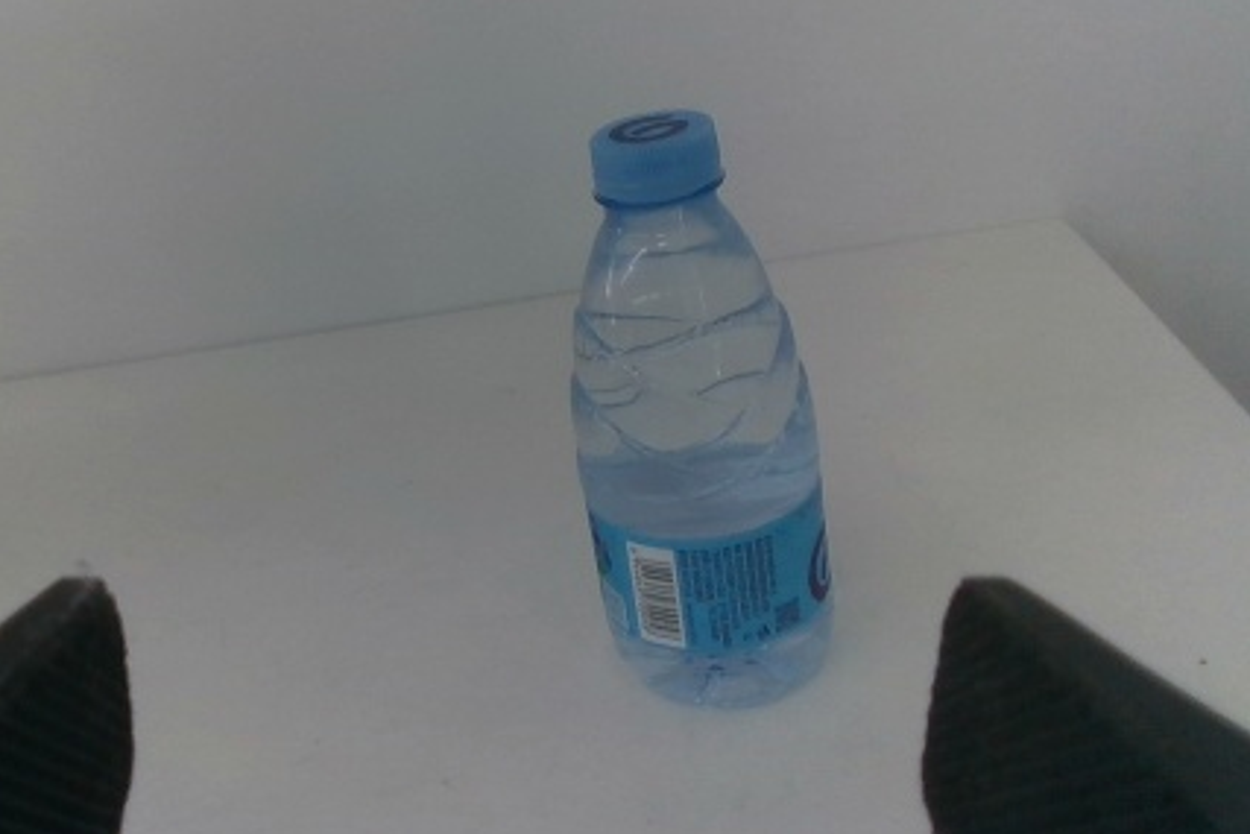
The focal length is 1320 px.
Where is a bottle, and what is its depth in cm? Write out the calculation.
Pixel: (689, 387)
Edge pixels: (660, 116), (725, 706)
Size in pixels = sqrt((725 - 660)^2 + (706 - 116)^2) = 594 px
Physical size ≈ 16.2 cm
Distance from the camera = focal length * physical size / size in pixels = 1320 * 16.2 / 594 = 36.0 cm
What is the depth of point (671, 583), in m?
0.35
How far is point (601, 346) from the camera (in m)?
0.34
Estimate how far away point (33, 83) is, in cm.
62.3
